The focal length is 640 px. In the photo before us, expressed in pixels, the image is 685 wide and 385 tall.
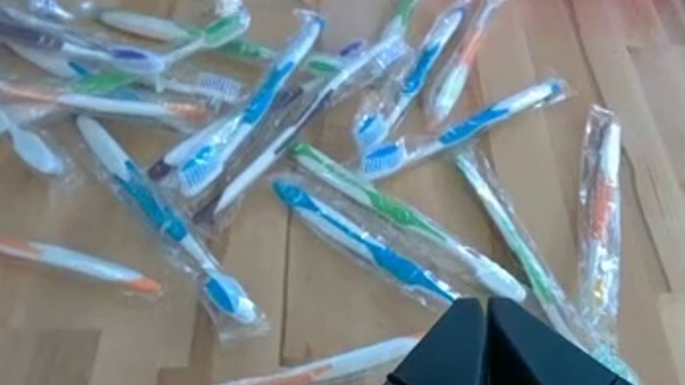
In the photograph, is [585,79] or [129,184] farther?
[585,79]

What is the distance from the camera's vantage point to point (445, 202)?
0.392 metres

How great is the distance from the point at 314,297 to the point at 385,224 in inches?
2.41

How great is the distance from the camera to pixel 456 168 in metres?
0.409

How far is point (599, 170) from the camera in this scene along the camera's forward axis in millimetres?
413

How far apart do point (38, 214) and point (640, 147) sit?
0.383 m

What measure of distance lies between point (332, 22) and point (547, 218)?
0.719 feet

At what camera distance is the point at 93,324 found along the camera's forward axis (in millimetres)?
336

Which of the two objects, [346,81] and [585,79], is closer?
[346,81]

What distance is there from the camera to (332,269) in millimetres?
361

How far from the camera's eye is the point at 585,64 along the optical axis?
0.486 metres

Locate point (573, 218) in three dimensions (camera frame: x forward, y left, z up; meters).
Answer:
(0.393, -0.147, -0.016)

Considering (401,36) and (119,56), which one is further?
(401,36)

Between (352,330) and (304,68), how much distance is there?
18.4 cm

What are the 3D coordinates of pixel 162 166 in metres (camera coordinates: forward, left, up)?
(0.379, 0.099, 0.014)

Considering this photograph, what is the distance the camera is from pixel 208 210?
0.375m

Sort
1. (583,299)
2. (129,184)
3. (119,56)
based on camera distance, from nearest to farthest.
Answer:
(583,299)
(129,184)
(119,56)

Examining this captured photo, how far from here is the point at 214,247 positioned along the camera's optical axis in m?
0.366

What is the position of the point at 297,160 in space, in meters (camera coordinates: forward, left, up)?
(0.402, 0.026, 0.019)

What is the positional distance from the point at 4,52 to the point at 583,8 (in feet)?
1.402

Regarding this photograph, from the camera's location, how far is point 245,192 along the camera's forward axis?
1.275ft

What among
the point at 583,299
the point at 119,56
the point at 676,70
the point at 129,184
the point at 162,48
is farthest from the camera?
the point at 676,70

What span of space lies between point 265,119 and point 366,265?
11.4 centimetres
